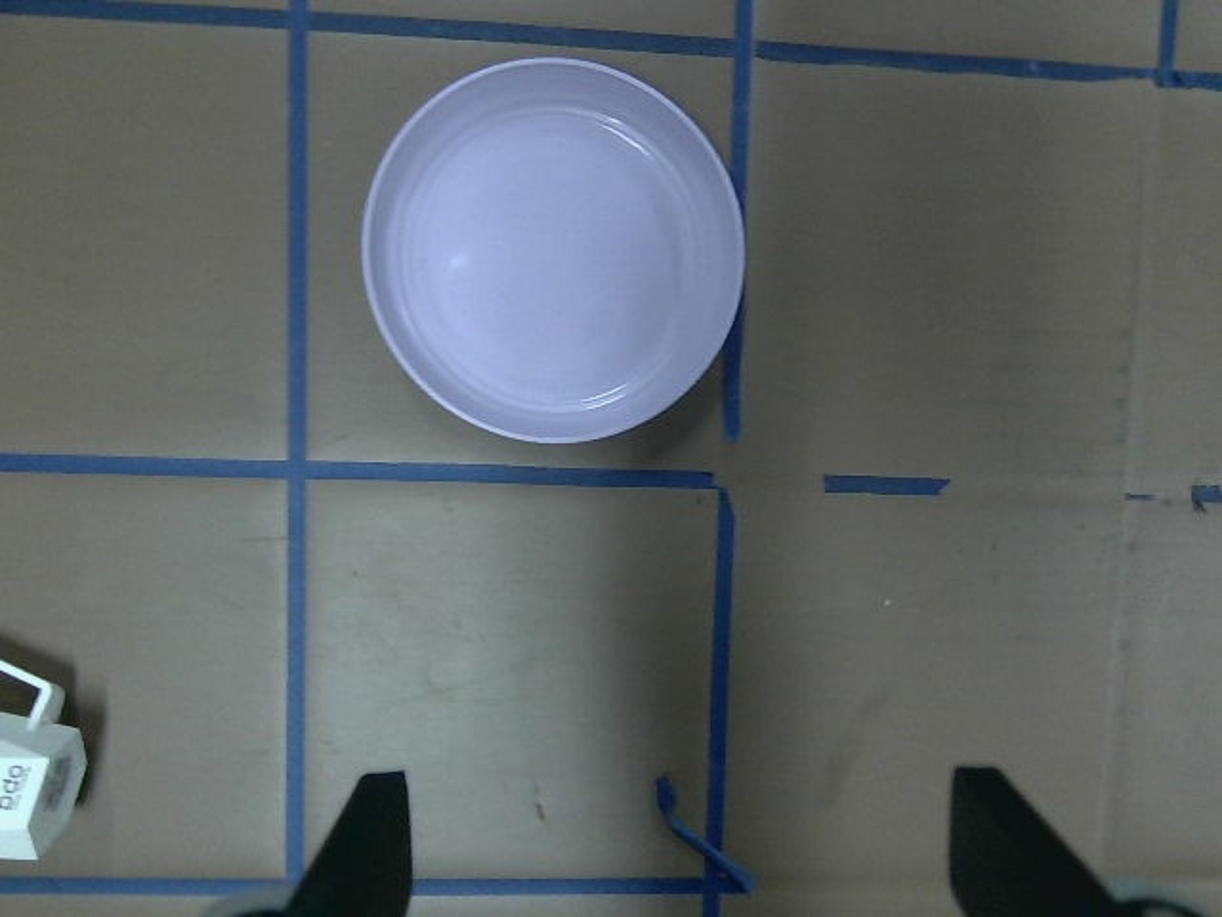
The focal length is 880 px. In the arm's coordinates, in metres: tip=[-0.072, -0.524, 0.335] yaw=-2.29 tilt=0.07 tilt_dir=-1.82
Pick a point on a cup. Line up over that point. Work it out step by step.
Cup: at (41, 749)
Spot straight below the gripper: (601, 517)
Error right in the image ≈ -0.288 m
Error up in the image ≈ -0.106 m
Image right, in the arm's axes = (cos(yaw), sin(yaw)) = (cos(-2.29), sin(-2.29)) = (-0.659, -0.752)
Image up, in the arm's axes = (-sin(yaw), cos(yaw)) = (0.752, -0.659)
Move = error right × image right + error up × image up = -0.288 × (-0.659, -0.752) + (-0.106) × (0.752, -0.659) = (0.110, 0.286) m
Goal = tip + move = (-0.072, -0.524) + (0.110, 0.286) = (0.038, -0.238) m
Length of the move = √(0.110² + 0.286²) = 0.306 m
Lined up before the move (within 0.02 m)? 0.306 ≥ 0.02, so no
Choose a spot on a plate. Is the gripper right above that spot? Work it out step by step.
Plate: at (554, 230)
Spot straight below the gripper: (601, 517)
Error right in the image ≈ -0.024 m
Error up in the image ≈ 0.161 m
Image right, in the arm's axes = (cos(yaw), sin(yaw)) = (cos(-2.29), sin(-2.29)) = (-0.659, -0.752)
Image up, in the arm's axes = (-sin(yaw), cos(yaw)) = (0.752, -0.659)
Move = error right × image right + error up × image up = -0.024 × (-0.659, -0.752) + 0.161 × (0.752, -0.659) = (0.137, -0.088) m
Goal = tip + move = (-0.072, -0.524) + (0.137, -0.088) = (0.065, -0.612) m
Length of the move = √(0.137² + (-0.088)²) = 0.163 m
Lined up (within 0.02 m)? 0.163 ≥ 0.02, so no
